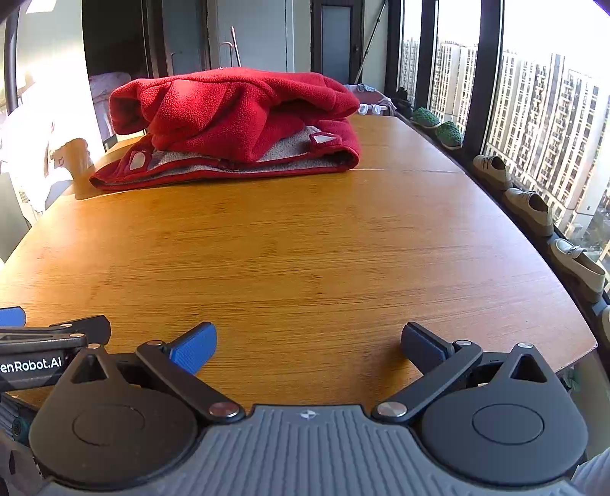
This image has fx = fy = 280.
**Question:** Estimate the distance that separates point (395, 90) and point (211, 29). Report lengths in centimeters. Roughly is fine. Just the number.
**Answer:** 168

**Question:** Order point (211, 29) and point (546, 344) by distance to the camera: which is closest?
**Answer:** point (546, 344)

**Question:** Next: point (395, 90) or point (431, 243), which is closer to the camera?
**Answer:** point (431, 243)

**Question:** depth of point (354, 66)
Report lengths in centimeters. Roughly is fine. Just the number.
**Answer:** 205

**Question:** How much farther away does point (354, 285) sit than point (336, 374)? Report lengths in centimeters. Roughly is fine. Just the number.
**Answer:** 5

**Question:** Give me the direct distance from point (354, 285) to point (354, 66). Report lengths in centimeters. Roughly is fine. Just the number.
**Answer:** 255

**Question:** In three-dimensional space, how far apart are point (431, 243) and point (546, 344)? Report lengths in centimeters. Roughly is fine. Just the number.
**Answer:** 12

